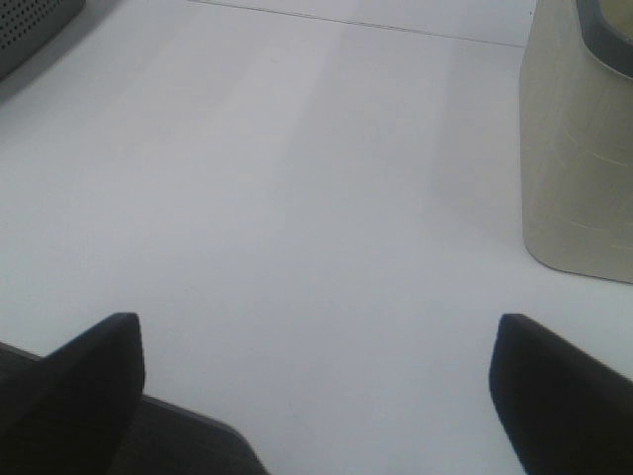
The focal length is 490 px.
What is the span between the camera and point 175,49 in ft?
2.171

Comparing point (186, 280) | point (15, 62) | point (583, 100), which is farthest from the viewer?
point (15, 62)

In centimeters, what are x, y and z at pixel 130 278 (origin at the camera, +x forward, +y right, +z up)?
(42.9, -16.1, -5.0)

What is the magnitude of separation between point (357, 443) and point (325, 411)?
0.100ft

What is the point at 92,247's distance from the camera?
45.1 centimetres

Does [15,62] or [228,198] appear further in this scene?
[15,62]

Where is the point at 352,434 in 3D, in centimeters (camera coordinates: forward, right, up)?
(34.2, 2.5, -14.7)

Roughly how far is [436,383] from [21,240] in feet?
1.258

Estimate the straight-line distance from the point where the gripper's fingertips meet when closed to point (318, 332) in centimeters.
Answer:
27.7

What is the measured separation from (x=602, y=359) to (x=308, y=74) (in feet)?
1.444

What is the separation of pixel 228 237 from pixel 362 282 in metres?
0.130

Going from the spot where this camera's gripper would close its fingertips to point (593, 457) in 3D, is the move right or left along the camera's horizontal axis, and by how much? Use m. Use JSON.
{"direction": "right", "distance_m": 0.045}

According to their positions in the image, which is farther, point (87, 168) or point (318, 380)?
point (87, 168)

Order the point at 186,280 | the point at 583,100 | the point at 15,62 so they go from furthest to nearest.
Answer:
the point at 15,62 → the point at 186,280 → the point at 583,100

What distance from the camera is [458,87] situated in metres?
0.597

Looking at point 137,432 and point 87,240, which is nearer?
point 137,432

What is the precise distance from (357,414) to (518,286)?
175mm

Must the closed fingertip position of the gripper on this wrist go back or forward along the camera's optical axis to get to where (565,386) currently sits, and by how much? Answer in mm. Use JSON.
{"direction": "back", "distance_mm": 30}

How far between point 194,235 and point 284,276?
98 millimetres

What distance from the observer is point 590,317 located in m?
0.396

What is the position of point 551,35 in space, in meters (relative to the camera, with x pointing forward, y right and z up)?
(0.415, 0.195, 0.154)

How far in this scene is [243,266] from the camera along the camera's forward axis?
434 mm

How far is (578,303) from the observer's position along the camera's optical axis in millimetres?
404

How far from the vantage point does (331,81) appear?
0.611 meters

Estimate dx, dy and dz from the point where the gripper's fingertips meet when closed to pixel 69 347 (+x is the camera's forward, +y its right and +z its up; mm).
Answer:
(-23, -48, 6)

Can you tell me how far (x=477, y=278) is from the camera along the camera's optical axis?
422 mm

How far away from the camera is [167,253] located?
445mm
